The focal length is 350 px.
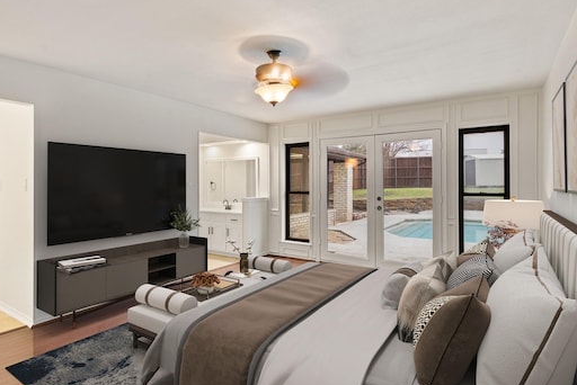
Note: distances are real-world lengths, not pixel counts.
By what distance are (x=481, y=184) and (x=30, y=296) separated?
535cm

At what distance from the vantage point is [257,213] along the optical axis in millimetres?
6364

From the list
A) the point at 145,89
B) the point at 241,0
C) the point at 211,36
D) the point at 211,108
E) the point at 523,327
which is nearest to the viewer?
the point at 523,327

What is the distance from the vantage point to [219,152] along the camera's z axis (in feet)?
23.3

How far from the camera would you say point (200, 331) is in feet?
6.39

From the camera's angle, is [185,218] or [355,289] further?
[185,218]

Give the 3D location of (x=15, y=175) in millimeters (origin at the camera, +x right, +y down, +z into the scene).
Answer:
(-2796, -178, 3405)

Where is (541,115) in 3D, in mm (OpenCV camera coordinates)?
(2994, -922, 4268)

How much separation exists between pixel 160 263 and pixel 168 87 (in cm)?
214

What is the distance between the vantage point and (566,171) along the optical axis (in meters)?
2.39

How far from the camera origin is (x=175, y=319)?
2157 millimetres

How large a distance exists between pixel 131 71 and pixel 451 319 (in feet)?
11.4

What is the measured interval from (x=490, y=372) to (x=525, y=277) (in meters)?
0.49

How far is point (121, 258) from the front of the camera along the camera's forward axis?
381 centimetres

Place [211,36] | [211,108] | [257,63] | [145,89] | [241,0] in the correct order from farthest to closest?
[211,108]
[145,89]
[257,63]
[211,36]
[241,0]

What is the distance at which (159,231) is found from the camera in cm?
442

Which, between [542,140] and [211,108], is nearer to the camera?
[542,140]

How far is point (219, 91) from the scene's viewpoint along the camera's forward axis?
4201 mm

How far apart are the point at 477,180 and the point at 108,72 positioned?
4.68 m

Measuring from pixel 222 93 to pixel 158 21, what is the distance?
193 centimetres

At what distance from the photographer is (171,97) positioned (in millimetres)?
4465

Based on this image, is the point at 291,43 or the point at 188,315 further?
the point at 291,43

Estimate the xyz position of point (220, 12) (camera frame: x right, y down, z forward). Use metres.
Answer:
(-0.46, -1.20, 2.26)
